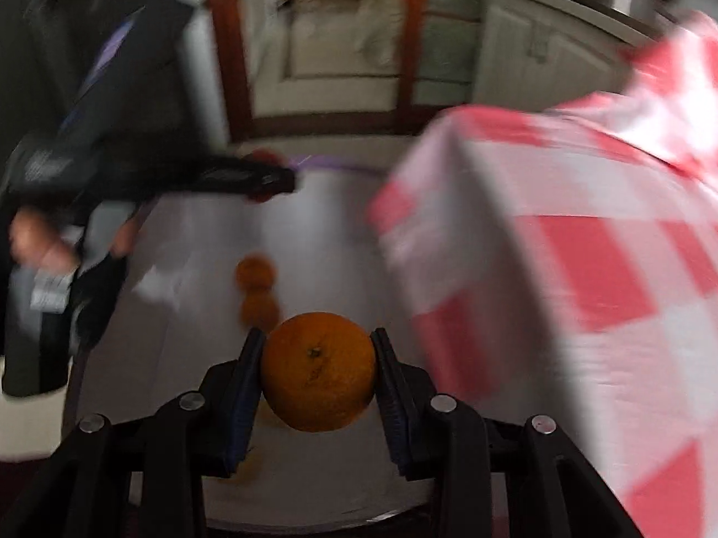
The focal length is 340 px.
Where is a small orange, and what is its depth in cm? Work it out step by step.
Pixel: (319, 360)
Opposite edges: (261, 372), (375, 372)
Apparent span = 375 − 261 = 114 px
True span ≈ 3.3 cm
Depth = focal length × true span ÷ apparent span = 340 × 3.3 ÷ 114 = 9.8 cm
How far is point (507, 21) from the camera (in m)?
0.77
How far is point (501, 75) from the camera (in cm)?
90.2
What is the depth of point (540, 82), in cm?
72.1
